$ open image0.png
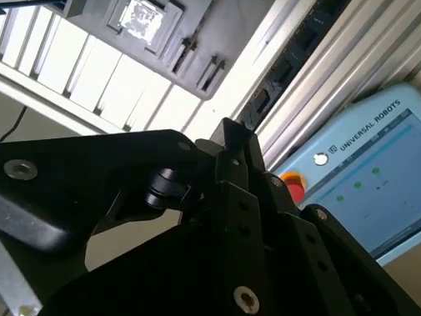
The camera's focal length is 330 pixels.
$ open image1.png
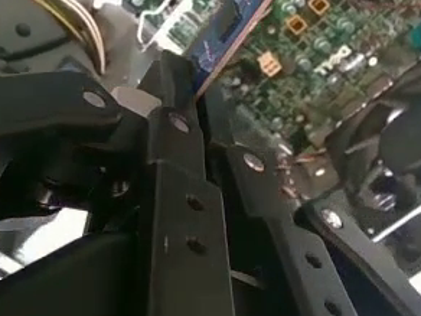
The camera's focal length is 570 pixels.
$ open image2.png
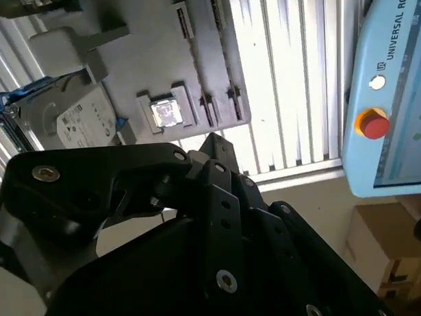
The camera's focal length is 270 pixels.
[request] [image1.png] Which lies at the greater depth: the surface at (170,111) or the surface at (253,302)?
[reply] surface at (170,111)
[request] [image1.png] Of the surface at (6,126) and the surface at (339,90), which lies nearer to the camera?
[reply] surface at (6,126)
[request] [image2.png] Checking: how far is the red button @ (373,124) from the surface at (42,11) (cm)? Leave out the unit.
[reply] 36.5
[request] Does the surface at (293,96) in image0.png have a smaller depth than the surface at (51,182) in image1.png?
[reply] Nope
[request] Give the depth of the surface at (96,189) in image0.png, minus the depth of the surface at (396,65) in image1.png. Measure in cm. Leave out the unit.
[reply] -30.2
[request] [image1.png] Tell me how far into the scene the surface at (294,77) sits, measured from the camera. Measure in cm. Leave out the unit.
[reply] 38.5
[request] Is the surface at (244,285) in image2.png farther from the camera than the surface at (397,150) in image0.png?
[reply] Nope
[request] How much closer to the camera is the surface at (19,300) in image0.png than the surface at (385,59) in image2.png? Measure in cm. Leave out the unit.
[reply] 22.7
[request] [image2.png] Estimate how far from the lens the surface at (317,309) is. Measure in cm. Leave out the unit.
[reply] 6.5
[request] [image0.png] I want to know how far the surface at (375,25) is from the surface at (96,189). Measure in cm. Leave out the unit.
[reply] 35.6
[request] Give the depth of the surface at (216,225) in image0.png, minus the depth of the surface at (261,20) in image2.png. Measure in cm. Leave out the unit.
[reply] -22.2
